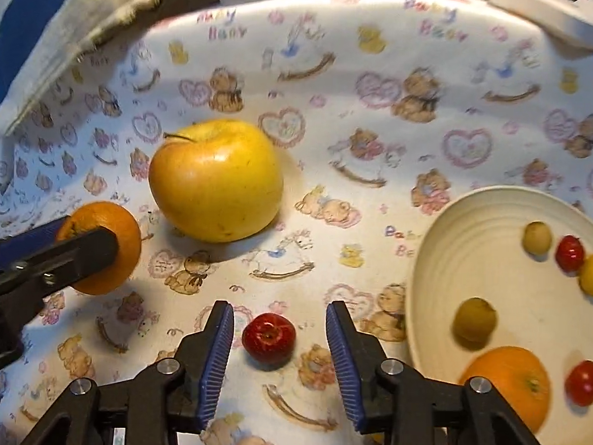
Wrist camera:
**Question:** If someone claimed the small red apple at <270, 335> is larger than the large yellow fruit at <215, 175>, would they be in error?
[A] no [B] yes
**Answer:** [B]

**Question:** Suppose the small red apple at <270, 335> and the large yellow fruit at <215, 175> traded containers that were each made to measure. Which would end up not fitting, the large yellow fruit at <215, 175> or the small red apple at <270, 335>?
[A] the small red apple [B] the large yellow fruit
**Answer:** [B]

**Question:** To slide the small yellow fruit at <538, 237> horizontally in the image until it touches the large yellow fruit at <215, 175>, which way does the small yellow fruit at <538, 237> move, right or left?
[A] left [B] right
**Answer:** [A]

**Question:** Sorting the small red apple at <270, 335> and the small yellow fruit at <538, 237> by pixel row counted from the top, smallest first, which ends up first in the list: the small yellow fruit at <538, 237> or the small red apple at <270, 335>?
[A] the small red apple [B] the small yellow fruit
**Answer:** [B]

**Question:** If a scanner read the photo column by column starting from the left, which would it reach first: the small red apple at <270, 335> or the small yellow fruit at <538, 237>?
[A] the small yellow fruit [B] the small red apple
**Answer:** [B]

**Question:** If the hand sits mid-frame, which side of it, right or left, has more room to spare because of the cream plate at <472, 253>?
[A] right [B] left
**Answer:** [B]

